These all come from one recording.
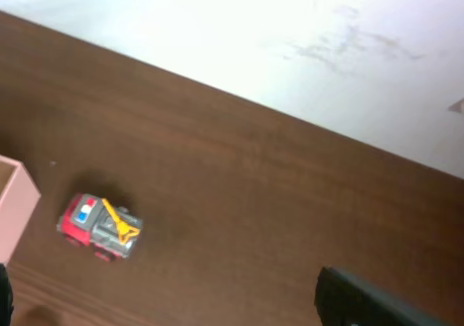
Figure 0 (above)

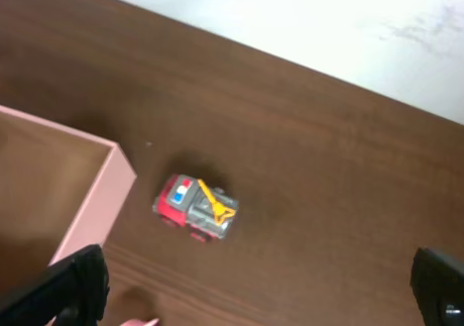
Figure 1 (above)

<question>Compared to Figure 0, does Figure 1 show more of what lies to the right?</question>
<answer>No</answer>
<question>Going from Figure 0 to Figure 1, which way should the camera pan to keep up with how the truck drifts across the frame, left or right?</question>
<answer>Right</answer>
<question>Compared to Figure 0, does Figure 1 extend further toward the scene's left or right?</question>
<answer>Left</answer>
